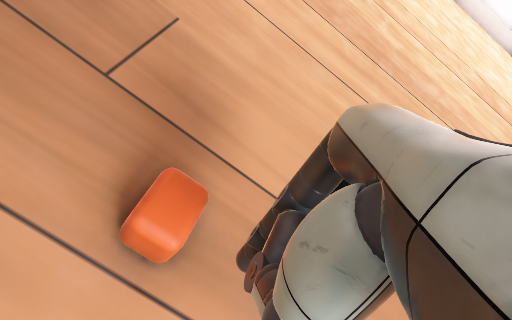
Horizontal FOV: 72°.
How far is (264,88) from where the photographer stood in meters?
0.370

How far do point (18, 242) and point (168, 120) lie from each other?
0.436 feet

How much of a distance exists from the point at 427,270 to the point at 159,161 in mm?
220

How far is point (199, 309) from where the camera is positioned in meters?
0.218

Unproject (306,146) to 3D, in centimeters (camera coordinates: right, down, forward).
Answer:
(5.1, -1.4, 35.9)

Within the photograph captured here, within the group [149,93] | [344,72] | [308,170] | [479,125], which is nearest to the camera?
[308,170]

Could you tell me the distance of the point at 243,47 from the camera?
388mm

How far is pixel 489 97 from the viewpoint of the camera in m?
0.823

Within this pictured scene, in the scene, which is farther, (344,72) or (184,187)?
(344,72)

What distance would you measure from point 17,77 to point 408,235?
0.257 metres

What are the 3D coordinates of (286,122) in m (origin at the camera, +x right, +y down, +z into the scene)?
(0.031, -0.038, 0.361)

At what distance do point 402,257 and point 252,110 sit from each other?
282 mm

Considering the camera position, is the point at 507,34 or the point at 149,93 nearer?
the point at 149,93

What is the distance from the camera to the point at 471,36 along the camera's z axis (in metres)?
1.063

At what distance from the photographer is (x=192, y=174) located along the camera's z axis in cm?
26.6

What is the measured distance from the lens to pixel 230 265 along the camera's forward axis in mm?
245

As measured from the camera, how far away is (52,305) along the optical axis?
18.0cm

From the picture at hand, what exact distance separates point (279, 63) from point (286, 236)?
307 millimetres

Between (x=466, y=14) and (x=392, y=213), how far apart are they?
4.644ft

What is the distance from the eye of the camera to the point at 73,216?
0.206m

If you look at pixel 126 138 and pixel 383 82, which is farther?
pixel 383 82

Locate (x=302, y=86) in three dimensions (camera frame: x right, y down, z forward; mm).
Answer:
(54, -86, 412)

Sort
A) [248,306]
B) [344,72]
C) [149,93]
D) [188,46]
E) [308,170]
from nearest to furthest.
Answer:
[308,170] < [248,306] < [149,93] < [188,46] < [344,72]
